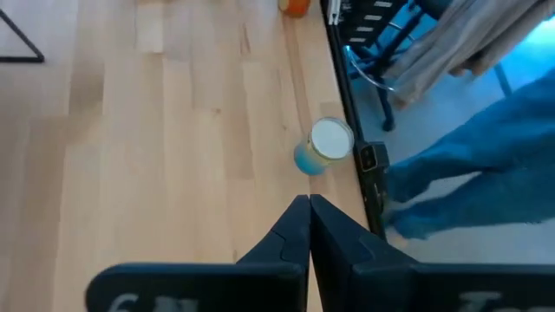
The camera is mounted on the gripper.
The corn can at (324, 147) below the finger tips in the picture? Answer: No
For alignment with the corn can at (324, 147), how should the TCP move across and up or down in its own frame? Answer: Right 2.1 inches, down 2.7 inches
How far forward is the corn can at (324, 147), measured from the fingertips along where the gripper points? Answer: 11.6 inches
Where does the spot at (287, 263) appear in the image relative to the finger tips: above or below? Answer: Below
